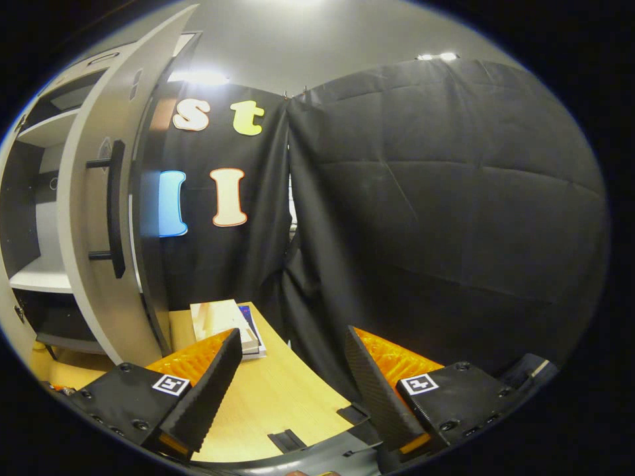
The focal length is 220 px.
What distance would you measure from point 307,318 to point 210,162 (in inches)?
40.59

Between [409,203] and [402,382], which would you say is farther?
[409,203]

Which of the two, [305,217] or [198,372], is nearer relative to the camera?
[198,372]

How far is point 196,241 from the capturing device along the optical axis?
2.772 ft

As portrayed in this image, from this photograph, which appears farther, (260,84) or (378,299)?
(260,84)

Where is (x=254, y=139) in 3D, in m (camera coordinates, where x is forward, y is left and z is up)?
(0.987, 0.320, 0.606)

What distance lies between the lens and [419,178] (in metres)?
0.58

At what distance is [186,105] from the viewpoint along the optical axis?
0.68 m

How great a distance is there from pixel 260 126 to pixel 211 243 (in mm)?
769

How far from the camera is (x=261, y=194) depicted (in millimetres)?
1050

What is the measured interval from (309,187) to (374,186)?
1.281 ft

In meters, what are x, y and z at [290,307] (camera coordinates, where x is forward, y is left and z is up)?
(1.124, 0.144, -0.441)

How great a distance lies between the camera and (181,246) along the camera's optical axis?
79.2 cm

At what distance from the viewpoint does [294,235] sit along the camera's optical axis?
1.20 m

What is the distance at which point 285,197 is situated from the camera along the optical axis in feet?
3.70

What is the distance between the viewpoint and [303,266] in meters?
1.12

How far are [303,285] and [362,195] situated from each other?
60.1 centimetres

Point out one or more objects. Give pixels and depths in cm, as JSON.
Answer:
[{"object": "table", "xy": [272, 396], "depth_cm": 39.9}]
